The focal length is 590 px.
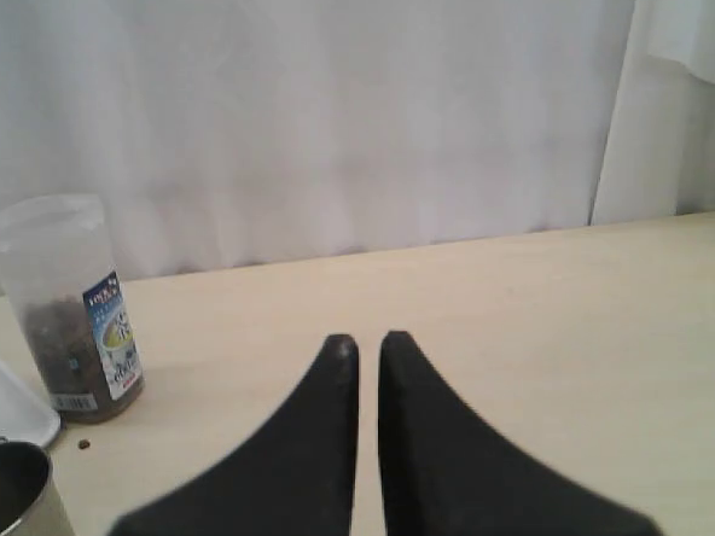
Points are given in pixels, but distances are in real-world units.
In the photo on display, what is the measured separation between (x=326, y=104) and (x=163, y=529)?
2.066ft

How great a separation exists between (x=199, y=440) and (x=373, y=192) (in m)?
0.36

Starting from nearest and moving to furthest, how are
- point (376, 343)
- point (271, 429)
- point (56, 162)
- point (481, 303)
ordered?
point (271, 429) < point (376, 343) < point (481, 303) < point (56, 162)

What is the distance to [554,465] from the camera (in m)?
0.40

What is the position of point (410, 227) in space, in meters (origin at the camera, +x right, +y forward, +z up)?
(0.064, 0.729, 0.050)

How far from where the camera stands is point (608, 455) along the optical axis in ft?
1.32

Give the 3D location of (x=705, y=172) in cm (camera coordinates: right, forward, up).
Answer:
(42.1, 72.8, 11.7)

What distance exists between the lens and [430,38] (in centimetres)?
62.5

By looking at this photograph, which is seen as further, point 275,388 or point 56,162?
point 56,162

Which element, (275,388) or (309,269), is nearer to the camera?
(275,388)

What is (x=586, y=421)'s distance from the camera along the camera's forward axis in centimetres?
43.3

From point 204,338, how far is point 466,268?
29.3 centimetres

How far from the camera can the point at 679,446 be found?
0.41 m

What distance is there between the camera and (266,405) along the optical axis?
1.576 feet

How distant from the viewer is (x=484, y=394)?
470 millimetres

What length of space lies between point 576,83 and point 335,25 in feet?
0.91

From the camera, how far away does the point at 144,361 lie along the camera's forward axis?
0.55m
